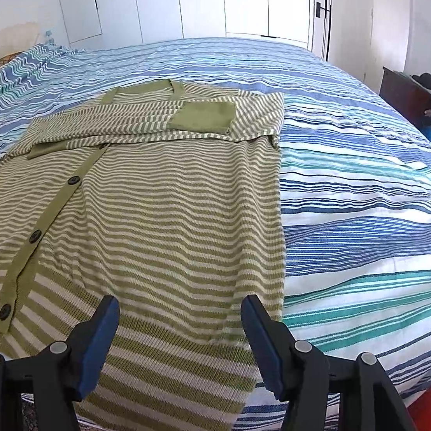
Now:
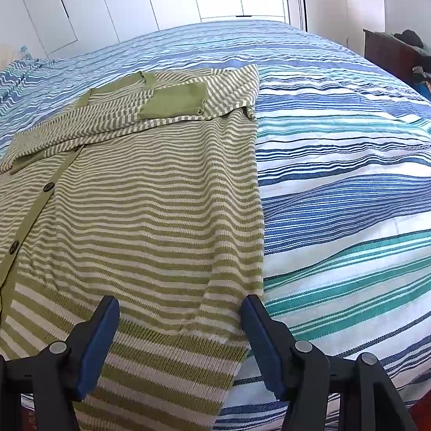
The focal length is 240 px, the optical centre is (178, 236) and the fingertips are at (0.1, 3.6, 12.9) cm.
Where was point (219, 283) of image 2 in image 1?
[243, 295]
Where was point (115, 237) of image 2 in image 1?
[148, 244]
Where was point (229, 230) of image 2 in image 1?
[254, 250]
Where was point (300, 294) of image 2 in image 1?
[313, 312]
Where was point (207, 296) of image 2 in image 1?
[233, 308]
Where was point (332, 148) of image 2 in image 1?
[345, 187]
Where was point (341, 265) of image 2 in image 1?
[347, 292]
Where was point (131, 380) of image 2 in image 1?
[165, 382]
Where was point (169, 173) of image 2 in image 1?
[200, 188]
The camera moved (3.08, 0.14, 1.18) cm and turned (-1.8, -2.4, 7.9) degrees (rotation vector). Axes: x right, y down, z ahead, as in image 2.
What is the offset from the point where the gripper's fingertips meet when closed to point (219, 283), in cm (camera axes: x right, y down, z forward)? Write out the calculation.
In image 1: (243, 295)
Lens distortion: too large to triangulate
Estimated depth ≈ 12.4 cm
Right of the camera = (x − centre x) × depth / focal length = (219 − 178) × 12.4 / 240 = 2.1 cm
Down from the camera = (y − centre y) × depth / focal length = (283 − 236) × 12.4 / 240 = 2.4 cm
From the fingertips = (right, down, depth) − fingertips = (2.1, 2.4, 12.4) − (0.1, 3.6, 12.9) = (2.0, -1.2, -0.5) cm
Would closing now pinch that exact spot? maybe
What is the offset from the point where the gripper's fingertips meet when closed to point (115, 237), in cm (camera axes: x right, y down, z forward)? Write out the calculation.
In image 1: (148, 244)
Lens distortion: small
Without the rotation = (148, 244) rotated by (1.8, 2.4, -7.9) degrees = (159, 240)
Shift in x = 159 − 115 = 44 px
Pixels from centre = 159 − 178 = -19 px
Depth = (focal length × move right − pixels from centre × move ahead) / shift = (240 × 3.08 − (-19) × 1.18) / 44 = (739.2 − (-22.42)) / 44 = 761.62 / 44 = 17.3 cm
Right of the camera = (x − centre x) × depth / focal length = (115 − 178) × 17.3 / 240 = -4.5 cm
Down from the camera = (y − centre y) × depth / focal length = (237 − 236) × 17.3 / 240 = 0.1 cm
From the fingertips = (right, down, depth) − fingertips = (-4.5, 0.1, 17.3) − (0.1, 3.6, 12.9) = (-4.6, -3.5, 4.4) cm
Would closing now pinch that exact spot? no
